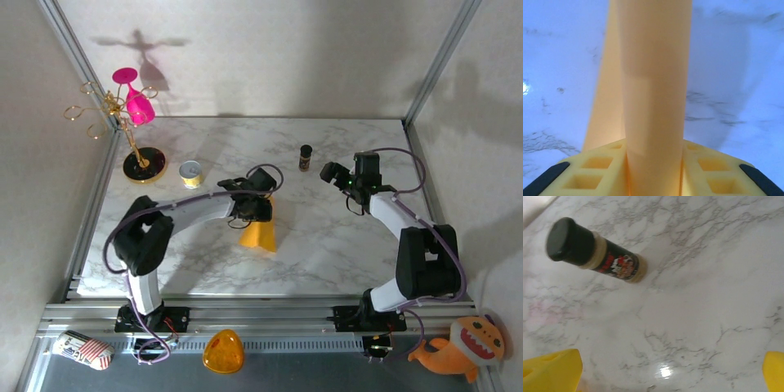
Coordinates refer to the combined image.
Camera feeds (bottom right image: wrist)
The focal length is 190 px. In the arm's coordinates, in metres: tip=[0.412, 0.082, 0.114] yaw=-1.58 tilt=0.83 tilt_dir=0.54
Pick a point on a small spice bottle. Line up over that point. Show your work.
Small spice bottle: at (595, 254)
Where the gripper would land: (726, 348)
Gap right in the picture ≈ -0.098 m
Gap up in the picture ≈ 0.086 m
Picture right, in the arm's axes = (cos(yaw), sin(yaw)) = (cos(-1.58), sin(-1.58)) = (-0.009, -1.000)
Picture up, in the arm's axes = (-sin(yaw), cos(yaw)) = (1.000, -0.009)
Move = gap right · picture right + gap up · picture up = -0.098 · (-0.009, -1.000) + 0.086 · (1.000, -0.009) = (0.087, 0.097) m
New position = tip + move = (0.412, 0.082) + (0.087, 0.097) = (0.499, 0.179) m
Distance to move = √(0.087² + 0.097²) = 0.130 m
Lined up before the move (within 0.02 m)? 0.130 ≥ 0.02, so no
